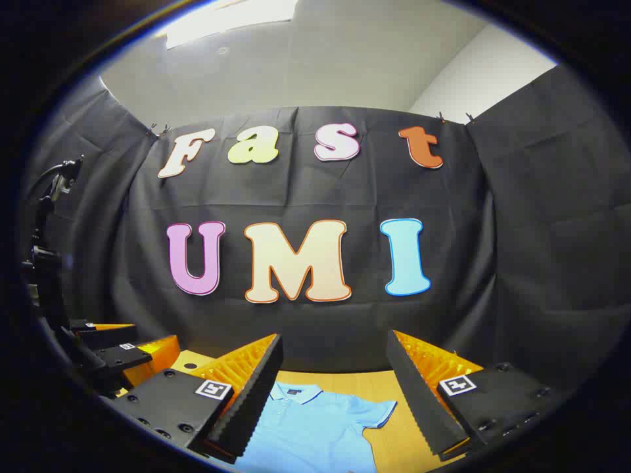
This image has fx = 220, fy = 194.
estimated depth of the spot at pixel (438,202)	76.5 centimetres.
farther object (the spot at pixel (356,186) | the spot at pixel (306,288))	The spot at pixel (356,186).
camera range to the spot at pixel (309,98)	208.2 centimetres.
